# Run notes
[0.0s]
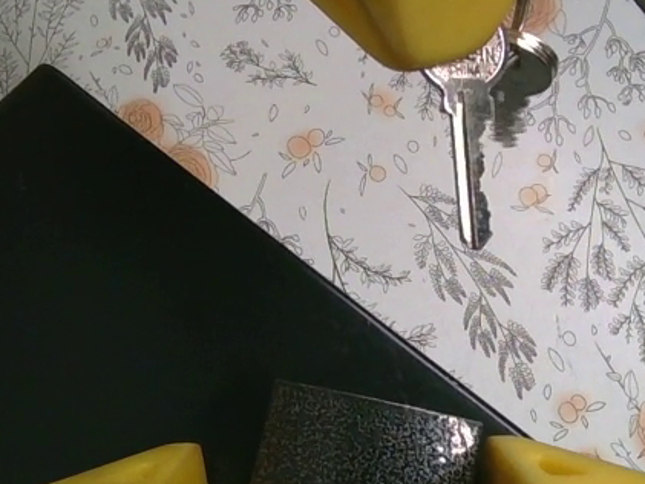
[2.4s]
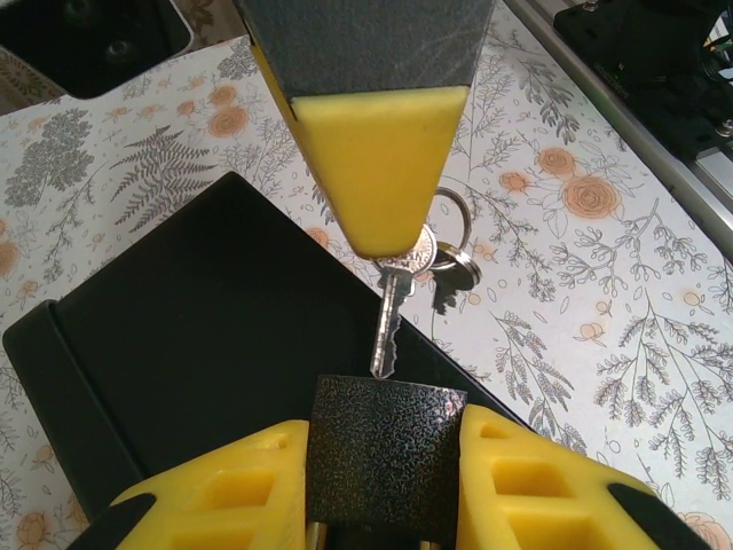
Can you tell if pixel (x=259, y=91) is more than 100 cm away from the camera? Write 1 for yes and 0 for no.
0
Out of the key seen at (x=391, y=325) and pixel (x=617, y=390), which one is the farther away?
pixel (x=617, y=390)
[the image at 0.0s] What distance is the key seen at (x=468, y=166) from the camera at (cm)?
8.9
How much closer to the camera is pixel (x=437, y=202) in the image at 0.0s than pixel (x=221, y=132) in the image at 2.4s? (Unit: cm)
13.7
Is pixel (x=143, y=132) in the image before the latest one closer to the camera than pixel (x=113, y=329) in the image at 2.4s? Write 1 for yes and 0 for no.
0
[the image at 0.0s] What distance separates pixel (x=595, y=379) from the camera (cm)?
25.8
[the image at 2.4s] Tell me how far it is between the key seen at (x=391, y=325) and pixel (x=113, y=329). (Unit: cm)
8.4
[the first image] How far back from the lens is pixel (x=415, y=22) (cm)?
7.9
